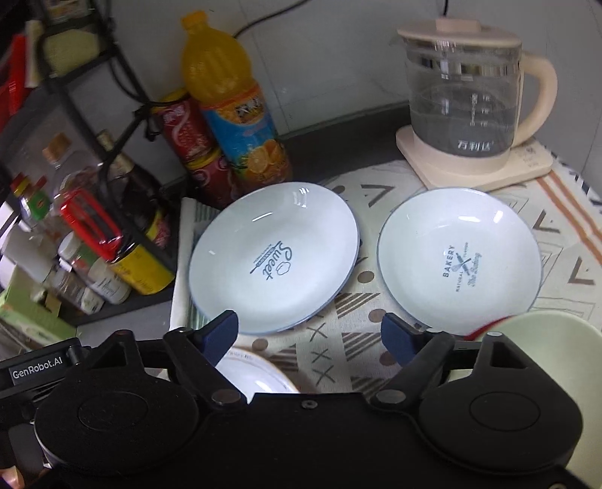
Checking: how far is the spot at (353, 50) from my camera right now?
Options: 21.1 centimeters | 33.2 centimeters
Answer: 33.2 centimeters
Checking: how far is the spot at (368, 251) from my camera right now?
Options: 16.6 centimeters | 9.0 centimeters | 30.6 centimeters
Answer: 30.6 centimeters
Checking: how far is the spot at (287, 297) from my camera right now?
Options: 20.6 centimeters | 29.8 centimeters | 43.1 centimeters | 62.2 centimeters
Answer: 29.8 centimeters
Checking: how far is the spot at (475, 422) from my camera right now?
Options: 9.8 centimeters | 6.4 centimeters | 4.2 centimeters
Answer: 4.2 centimeters
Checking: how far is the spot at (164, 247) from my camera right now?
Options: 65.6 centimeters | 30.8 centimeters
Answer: 30.8 centimeters
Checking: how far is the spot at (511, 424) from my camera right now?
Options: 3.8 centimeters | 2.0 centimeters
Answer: 3.8 centimeters
